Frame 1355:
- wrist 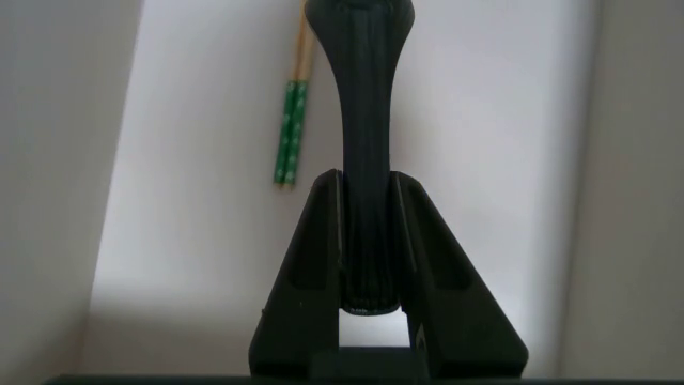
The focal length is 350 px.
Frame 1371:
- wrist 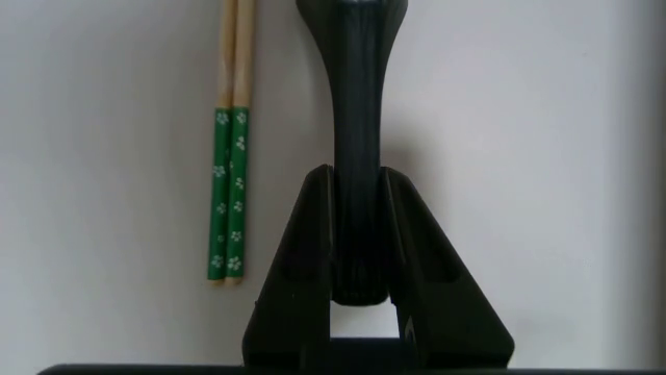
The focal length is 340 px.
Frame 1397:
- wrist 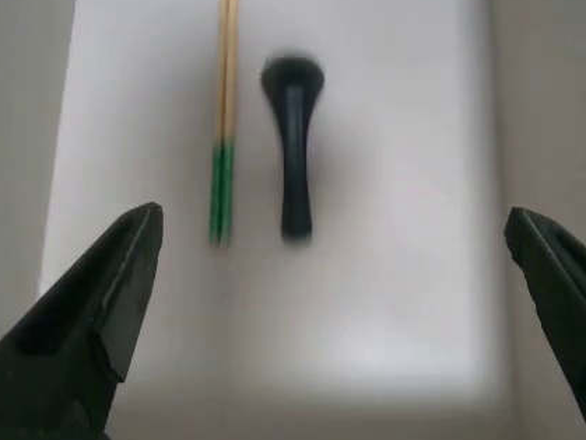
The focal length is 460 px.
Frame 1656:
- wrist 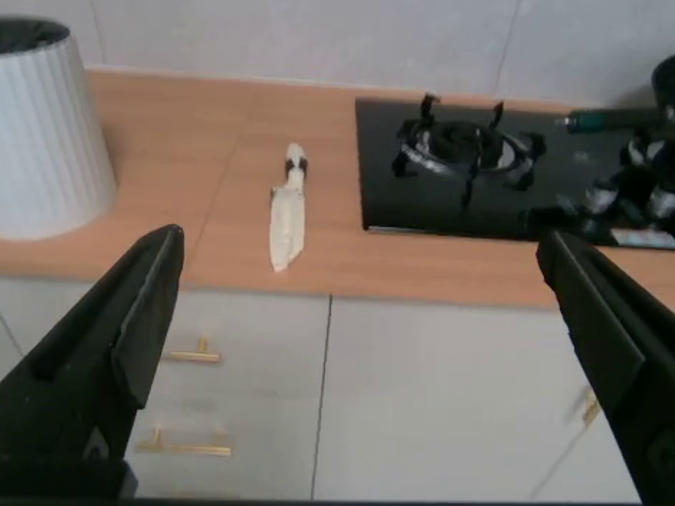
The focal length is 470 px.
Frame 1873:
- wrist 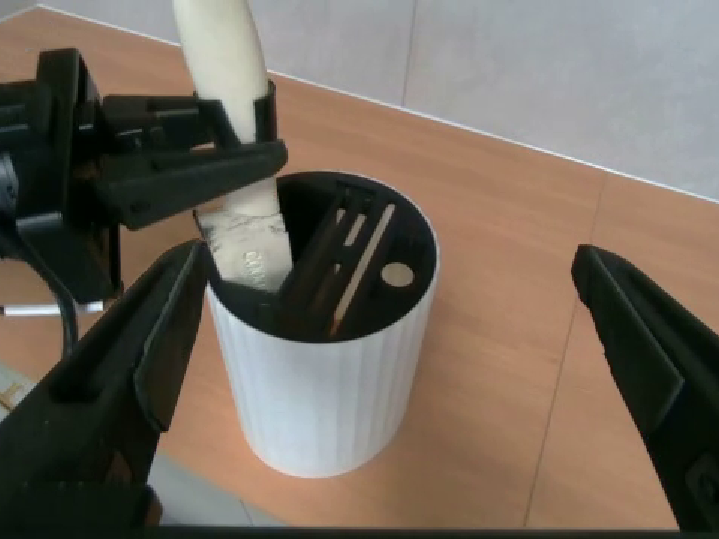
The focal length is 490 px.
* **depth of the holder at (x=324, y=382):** 29 cm.
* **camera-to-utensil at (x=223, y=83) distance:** 24 cm.
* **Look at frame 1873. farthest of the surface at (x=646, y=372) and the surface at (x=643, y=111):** The surface at (x=643, y=111).
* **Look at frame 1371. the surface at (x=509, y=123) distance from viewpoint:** 15 cm.
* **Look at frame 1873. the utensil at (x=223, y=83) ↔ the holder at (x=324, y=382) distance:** 18 cm.
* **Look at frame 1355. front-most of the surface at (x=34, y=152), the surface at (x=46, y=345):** The surface at (x=34, y=152).
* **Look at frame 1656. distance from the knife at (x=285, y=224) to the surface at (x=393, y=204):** 15 cm.
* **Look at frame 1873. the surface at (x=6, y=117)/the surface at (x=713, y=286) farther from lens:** The surface at (x=713, y=286).
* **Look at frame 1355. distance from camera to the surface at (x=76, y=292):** 23 cm.
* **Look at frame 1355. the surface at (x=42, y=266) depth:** 20 cm.
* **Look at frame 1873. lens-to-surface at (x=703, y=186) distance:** 63 cm.
